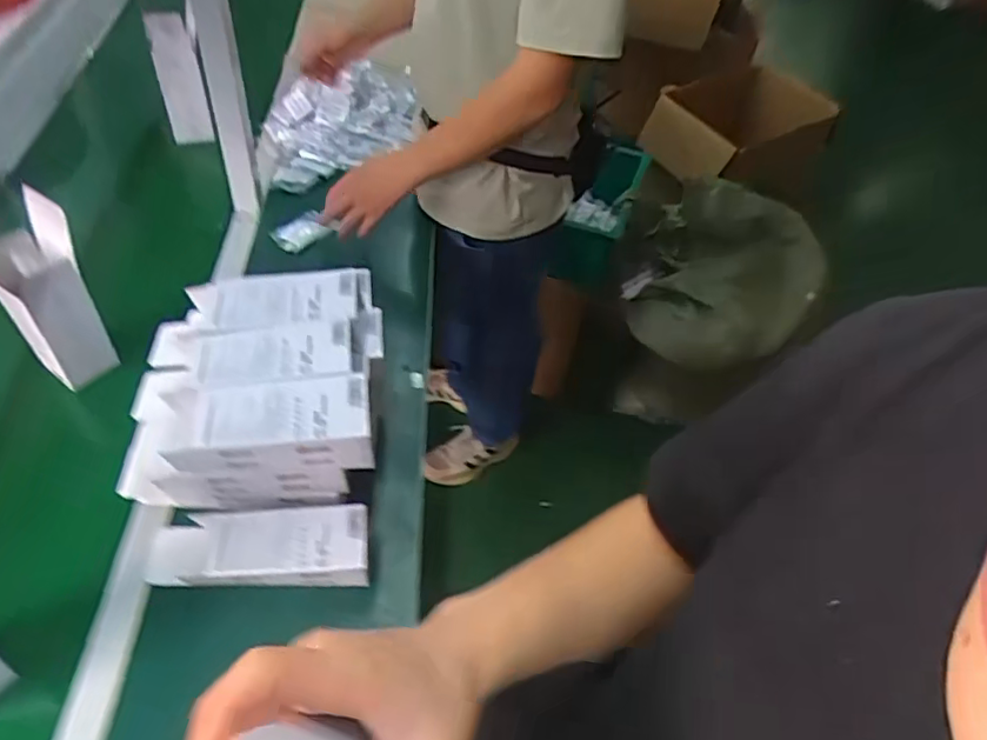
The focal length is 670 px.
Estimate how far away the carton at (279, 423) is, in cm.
65.8
